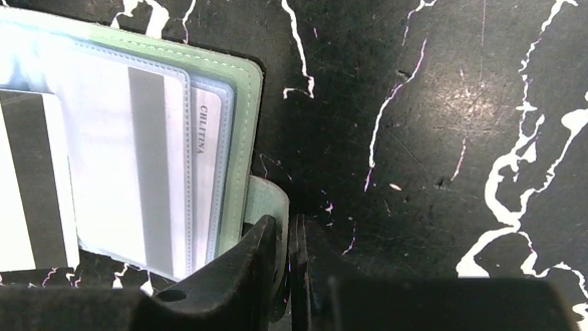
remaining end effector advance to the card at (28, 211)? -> 1.1 cm.
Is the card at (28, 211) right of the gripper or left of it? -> Should be left.
